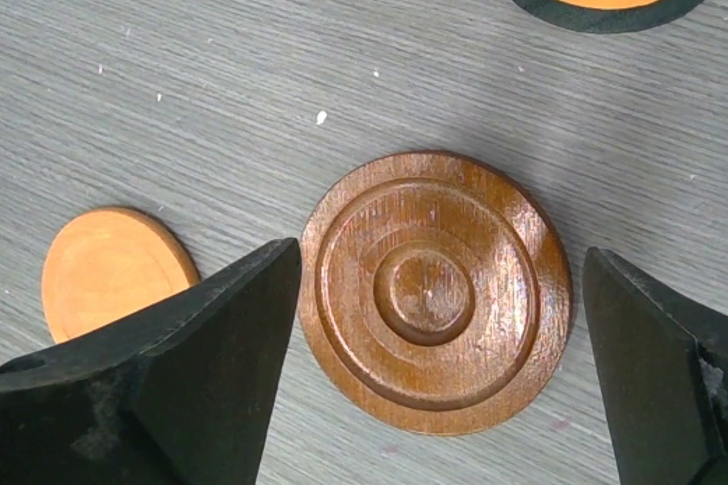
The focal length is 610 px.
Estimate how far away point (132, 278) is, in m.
0.273
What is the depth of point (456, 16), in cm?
22.3
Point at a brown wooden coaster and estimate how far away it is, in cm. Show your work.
Location: (438, 281)
Edges: (429, 432), (441, 153)
Apparent size = √((441 − 429)² + (432 − 153)²) = 279 px
True size ≈ 10.8 cm
Depth = focal length × true size / apparent size = 610 × 10.8 / 279 = 23.6 cm
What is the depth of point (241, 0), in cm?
24.8
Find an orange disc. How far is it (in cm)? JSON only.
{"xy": [116, 260], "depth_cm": 27.4}
